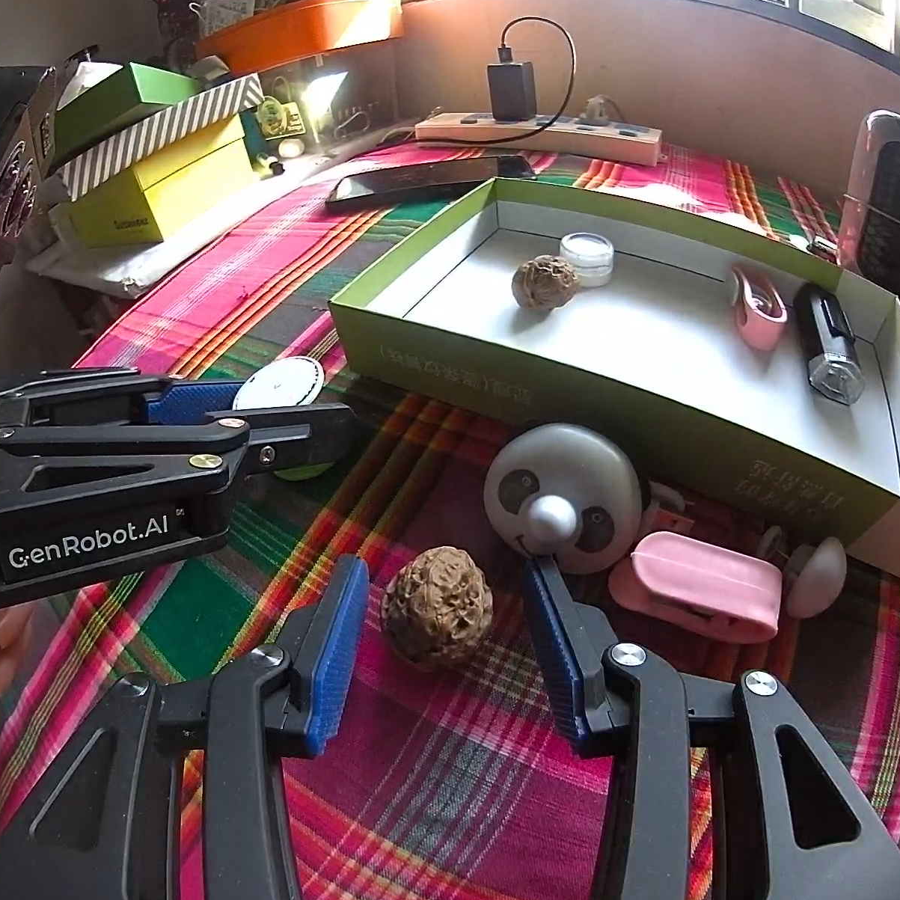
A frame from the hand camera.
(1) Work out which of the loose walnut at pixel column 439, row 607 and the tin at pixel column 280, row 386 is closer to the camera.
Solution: Closer: the loose walnut
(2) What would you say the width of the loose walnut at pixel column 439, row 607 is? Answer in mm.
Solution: I'd estimate 29 mm.
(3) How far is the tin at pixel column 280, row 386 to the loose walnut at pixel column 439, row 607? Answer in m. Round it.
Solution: Approximately 0.09 m.
